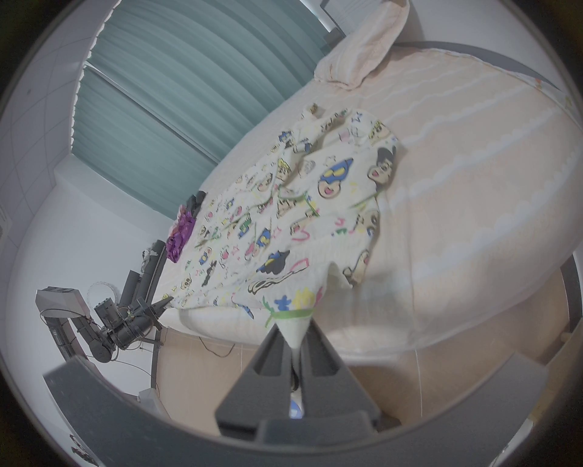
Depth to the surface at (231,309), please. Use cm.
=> 23.2 cm
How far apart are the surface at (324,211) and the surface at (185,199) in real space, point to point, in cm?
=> 255.0 cm
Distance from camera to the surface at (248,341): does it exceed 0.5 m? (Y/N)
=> N
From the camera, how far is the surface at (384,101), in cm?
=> 22.6 cm
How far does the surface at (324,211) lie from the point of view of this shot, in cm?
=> 18.3 cm
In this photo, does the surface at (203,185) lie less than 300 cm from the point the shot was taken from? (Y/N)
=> Y
